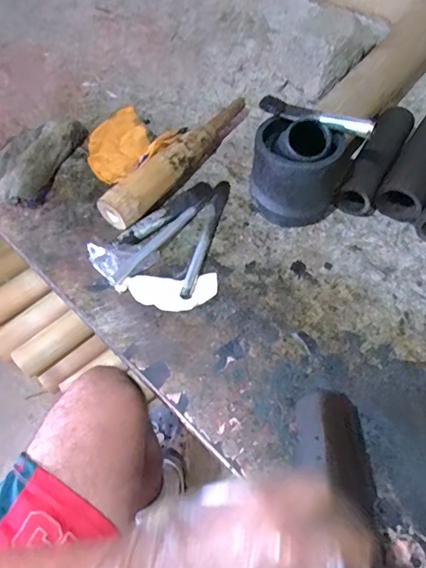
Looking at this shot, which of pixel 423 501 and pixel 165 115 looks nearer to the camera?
pixel 423 501

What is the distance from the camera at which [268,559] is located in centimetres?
26.3

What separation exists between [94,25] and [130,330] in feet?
2.087

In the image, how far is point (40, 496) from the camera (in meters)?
0.433

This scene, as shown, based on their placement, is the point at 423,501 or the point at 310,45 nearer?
the point at 423,501

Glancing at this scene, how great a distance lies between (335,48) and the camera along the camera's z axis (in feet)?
2.036

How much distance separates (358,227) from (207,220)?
0.638ft

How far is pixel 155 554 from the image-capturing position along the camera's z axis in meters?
0.284

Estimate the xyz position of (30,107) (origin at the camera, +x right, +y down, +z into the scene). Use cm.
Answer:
(-29.5, -28.5, 70.9)

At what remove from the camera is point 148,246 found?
21.12 inches

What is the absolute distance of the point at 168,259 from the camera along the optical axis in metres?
0.546

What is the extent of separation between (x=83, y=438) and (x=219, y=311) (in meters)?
0.198

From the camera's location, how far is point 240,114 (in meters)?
0.671

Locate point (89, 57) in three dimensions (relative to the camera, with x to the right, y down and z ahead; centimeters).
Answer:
(-21.5, -39.5, 76.6)

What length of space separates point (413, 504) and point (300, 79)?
598mm

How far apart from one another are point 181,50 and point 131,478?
2.311 feet

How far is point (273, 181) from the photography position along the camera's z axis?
50.5 centimetres

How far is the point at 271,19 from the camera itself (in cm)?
81.6

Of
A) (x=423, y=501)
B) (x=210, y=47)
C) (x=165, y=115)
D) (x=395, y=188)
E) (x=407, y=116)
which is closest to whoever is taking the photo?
(x=423, y=501)

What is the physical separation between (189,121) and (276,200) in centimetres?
24.1

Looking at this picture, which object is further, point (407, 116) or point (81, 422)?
point (407, 116)

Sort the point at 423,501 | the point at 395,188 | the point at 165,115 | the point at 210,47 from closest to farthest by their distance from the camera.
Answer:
the point at 423,501 < the point at 395,188 < the point at 165,115 < the point at 210,47

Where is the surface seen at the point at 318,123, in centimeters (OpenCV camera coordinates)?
(11.7, -17.8, 48.9)
